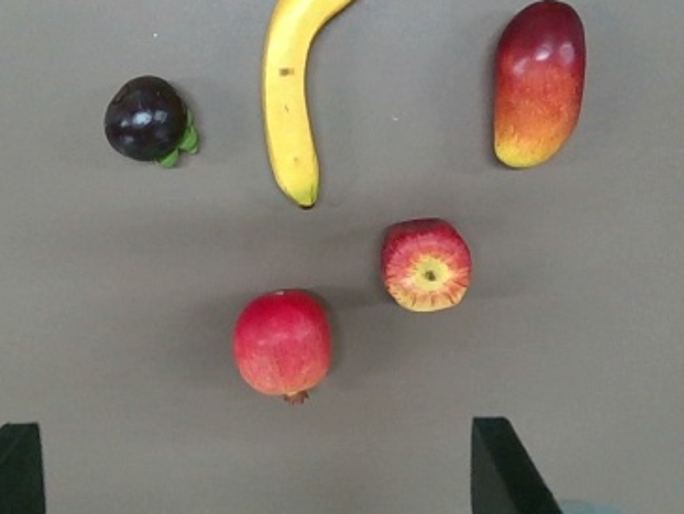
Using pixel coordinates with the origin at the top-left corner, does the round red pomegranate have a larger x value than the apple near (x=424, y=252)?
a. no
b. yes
a
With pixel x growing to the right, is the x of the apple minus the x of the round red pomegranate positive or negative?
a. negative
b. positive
b
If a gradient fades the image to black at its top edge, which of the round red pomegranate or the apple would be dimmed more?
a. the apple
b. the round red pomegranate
a
